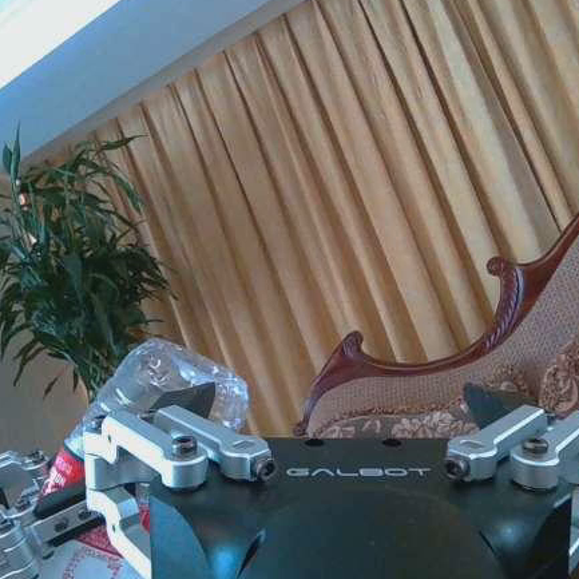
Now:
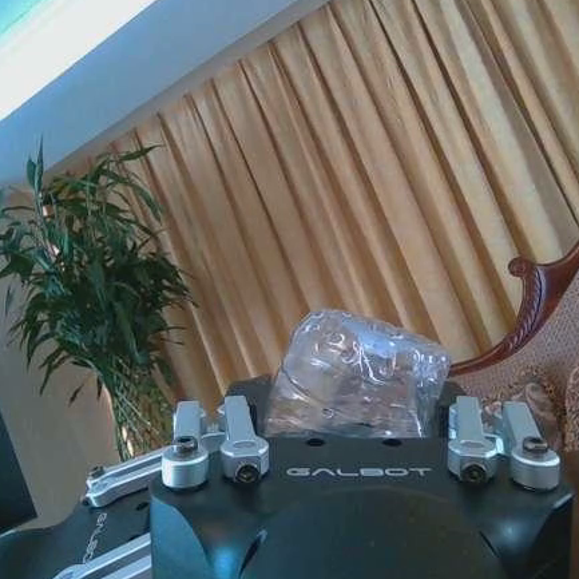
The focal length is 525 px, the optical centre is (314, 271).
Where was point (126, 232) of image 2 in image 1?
[105, 222]
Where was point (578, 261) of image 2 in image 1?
[555, 261]
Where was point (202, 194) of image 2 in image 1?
[184, 186]
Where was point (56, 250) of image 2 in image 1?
[33, 240]
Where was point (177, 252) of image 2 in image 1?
[157, 243]
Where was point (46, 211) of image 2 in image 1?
[23, 200]
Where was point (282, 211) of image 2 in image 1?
[264, 205]
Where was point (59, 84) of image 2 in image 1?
[37, 70]
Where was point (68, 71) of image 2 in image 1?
[47, 57]
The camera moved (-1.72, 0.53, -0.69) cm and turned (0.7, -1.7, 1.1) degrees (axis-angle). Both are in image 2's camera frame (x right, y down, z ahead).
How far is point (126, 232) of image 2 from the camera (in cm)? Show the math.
Match in image 1: (105, 222)
Lens distortion: small
With the camera's turn undone = (105, 222) rotated by (-0.7, 1.7, -1.1) degrees = (122, 233)
Shift in x = 122 - 126 = -4 px, too small to triangulate
Estimated depth ≈ 226.2 cm
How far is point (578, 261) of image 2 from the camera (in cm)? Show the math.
Match in image 1: (555, 261)
Lens distortion: small
With the camera's turn undone = (555, 261) rotated by (-0.7, 1.7, -1.1) degrees = (574, 262)
Shift in x = 574 - 578 = -4 px, too small to triangulate
Estimated depth ≈ 162.1 cm
